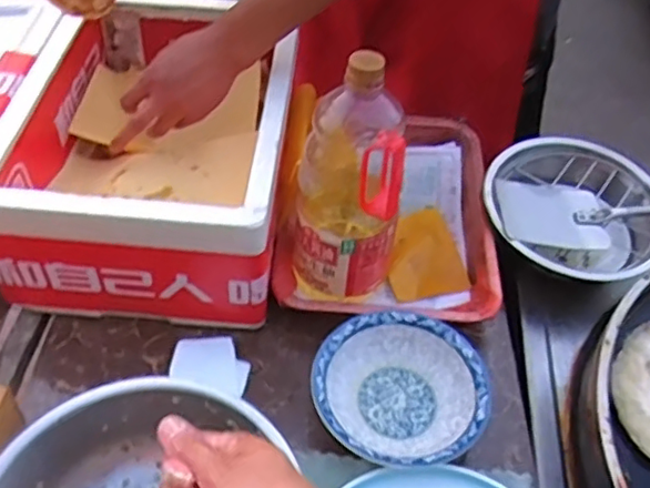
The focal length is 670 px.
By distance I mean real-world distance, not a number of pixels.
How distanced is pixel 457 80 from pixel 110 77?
52.6 centimetres

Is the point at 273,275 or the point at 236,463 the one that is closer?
the point at 236,463

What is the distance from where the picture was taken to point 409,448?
25.76 inches

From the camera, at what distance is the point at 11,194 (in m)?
0.629

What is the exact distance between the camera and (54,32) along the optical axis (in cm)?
80.9

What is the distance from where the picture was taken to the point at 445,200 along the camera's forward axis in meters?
0.900

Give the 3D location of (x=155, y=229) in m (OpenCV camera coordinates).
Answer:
(-0.165, -0.015, 0.652)

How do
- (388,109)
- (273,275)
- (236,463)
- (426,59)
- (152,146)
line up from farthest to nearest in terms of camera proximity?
(426,59) > (152,146) > (273,275) > (388,109) > (236,463)

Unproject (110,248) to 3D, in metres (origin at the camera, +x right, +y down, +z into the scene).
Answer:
(-0.216, 0.005, 0.671)

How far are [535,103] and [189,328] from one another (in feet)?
2.418

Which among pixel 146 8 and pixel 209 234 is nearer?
pixel 209 234

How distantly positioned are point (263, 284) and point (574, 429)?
0.366 metres

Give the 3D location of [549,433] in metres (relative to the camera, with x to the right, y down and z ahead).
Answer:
(0.242, 0.204, 0.718)

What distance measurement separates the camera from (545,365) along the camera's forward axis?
0.771 metres

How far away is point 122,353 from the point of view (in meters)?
0.730

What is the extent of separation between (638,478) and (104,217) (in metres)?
0.577

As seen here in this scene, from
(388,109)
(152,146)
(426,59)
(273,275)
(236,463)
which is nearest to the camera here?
(236,463)

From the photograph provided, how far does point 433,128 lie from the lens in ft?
3.143

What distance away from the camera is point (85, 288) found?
706 mm

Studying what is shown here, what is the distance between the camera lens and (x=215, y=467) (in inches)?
14.59

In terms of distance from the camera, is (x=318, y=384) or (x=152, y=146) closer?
(x=318, y=384)

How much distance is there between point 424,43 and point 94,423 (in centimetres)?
72.8

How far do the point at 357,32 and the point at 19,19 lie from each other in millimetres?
488
